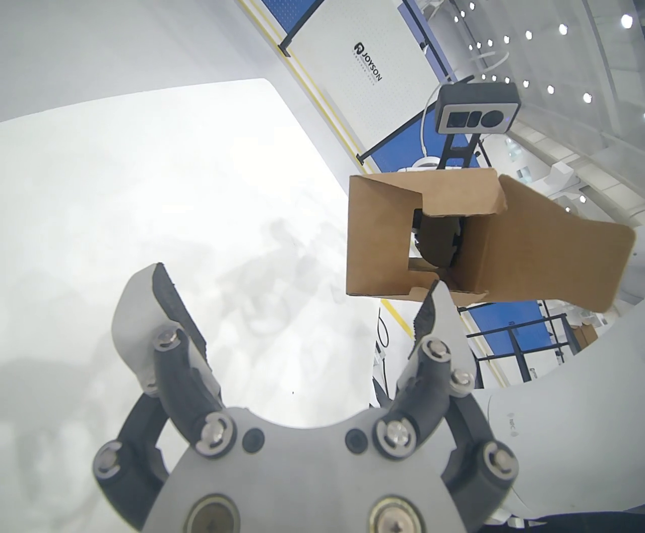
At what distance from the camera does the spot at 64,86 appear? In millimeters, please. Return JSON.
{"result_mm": 776}
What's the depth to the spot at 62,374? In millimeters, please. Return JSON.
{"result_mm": 160}
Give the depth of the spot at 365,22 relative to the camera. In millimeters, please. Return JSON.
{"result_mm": 2093}
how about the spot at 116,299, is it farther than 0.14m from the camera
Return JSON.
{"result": true}
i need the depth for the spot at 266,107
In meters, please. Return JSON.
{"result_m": 0.527}
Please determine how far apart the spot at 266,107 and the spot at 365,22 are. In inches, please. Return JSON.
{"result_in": 101.2}
